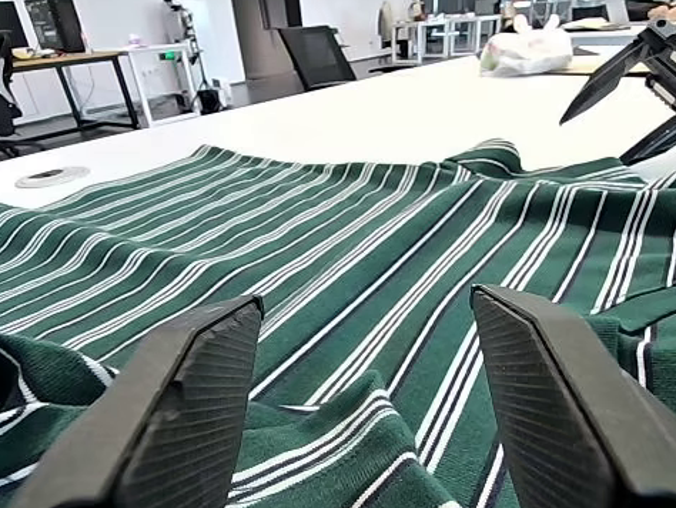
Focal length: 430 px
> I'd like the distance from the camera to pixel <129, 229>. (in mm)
349mm
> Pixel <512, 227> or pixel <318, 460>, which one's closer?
Pixel <318, 460>
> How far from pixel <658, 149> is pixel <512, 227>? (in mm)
157mm
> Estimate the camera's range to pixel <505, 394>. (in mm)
81mm
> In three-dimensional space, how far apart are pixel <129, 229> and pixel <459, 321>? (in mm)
273mm
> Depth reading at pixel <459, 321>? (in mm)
206mm
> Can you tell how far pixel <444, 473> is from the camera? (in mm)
131mm
